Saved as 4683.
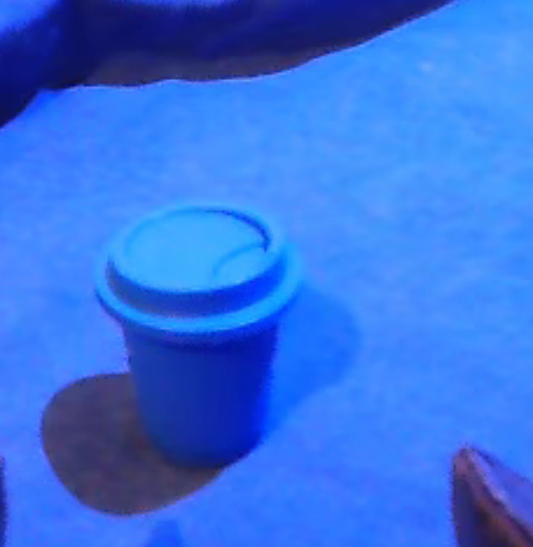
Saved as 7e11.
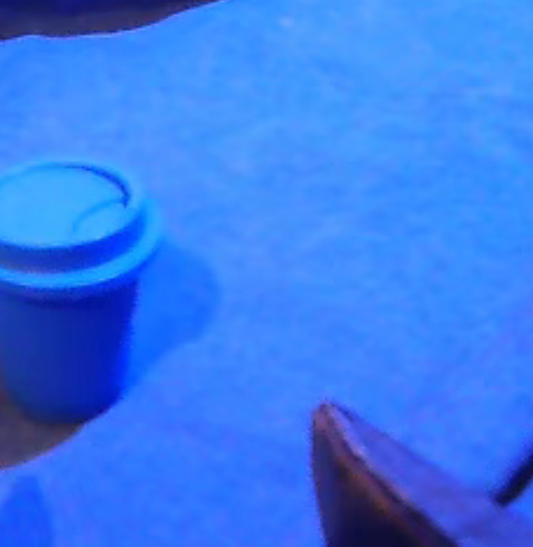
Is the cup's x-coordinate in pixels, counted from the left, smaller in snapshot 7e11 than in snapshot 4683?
yes

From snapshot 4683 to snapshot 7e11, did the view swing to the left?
no

